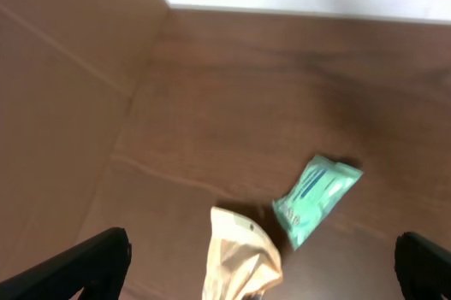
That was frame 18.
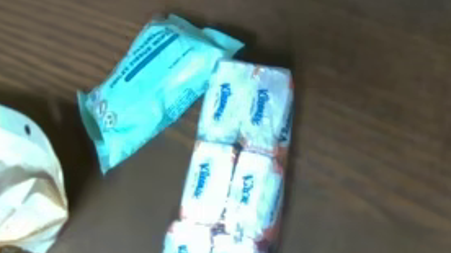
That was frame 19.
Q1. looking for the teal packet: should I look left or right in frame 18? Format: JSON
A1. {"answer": "right"}

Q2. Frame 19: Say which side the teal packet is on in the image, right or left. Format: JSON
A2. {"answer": "left"}

